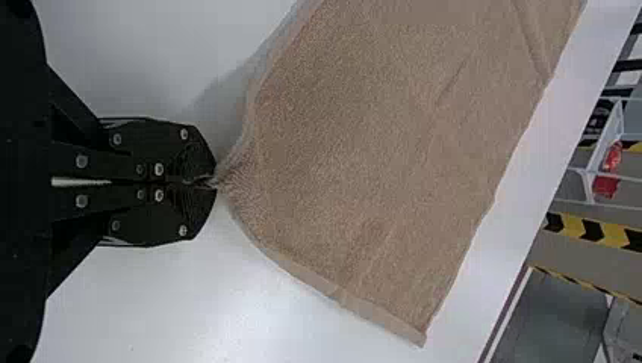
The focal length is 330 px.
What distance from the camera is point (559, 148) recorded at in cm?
54.2

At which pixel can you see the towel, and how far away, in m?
[379,152], 0.287 m

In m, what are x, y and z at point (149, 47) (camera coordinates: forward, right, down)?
(0.174, -0.094, -0.071)

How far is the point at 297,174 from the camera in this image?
9.46 inches

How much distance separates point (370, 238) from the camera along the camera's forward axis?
0.976 ft

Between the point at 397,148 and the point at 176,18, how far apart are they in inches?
7.89

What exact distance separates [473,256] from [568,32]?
1.175ft

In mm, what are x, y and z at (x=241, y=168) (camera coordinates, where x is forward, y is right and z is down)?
(214, -55, -7)

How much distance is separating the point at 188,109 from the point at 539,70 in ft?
1.506

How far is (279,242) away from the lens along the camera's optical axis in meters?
0.240

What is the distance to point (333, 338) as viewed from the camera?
29.2 centimetres

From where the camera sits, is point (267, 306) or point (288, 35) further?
point (267, 306)

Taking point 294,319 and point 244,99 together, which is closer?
point 244,99

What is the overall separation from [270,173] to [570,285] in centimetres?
427.7

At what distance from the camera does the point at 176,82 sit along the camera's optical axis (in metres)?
0.185

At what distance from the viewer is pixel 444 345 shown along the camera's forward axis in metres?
0.415

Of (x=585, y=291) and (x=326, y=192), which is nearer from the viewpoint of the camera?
(x=326, y=192)

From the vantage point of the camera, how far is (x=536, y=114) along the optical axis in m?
0.470
